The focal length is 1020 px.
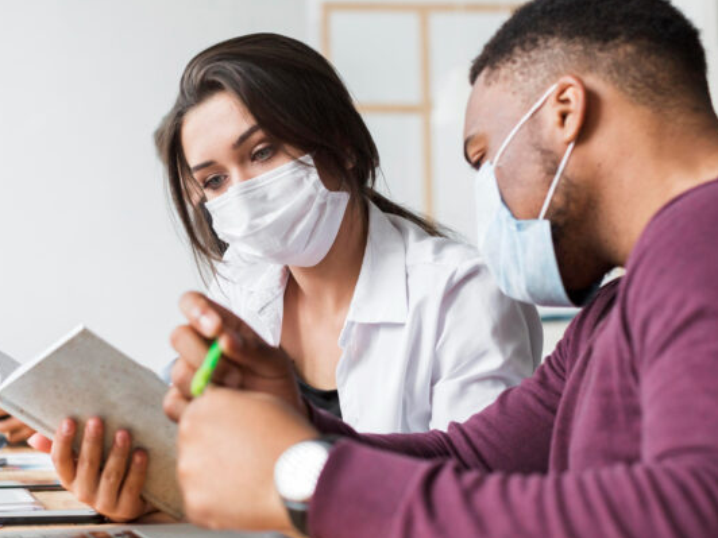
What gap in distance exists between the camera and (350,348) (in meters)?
1.67

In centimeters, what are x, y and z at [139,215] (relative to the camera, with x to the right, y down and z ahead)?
(-68, -17, 314)

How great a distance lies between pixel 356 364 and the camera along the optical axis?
166 cm

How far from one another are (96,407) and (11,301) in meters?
2.22

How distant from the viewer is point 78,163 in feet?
10.2

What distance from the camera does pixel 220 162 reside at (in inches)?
67.2

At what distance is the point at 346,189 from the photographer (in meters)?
1.75

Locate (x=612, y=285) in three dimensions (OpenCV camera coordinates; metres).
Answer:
(0.27, 0.02, 1.09)

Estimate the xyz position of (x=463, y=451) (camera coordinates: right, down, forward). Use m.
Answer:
(0.12, 0.22, 1.21)

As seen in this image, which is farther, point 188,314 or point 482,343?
point 482,343

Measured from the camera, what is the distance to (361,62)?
6762mm

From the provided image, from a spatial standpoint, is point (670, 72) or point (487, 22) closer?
point (670, 72)

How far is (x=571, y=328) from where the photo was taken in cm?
116

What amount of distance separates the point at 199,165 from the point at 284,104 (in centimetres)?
18

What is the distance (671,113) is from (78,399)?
60 centimetres

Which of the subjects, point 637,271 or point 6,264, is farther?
point 6,264

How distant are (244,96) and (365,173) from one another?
27cm

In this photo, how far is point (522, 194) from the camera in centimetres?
102

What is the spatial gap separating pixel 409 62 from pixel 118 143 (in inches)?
156

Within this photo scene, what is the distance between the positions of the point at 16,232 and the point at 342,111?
1637mm

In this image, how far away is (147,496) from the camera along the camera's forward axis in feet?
3.47

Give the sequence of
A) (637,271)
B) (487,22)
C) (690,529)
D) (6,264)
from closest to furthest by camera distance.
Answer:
(690,529)
(637,271)
(6,264)
(487,22)

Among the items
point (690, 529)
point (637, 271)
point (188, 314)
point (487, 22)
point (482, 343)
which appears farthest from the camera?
point (487, 22)
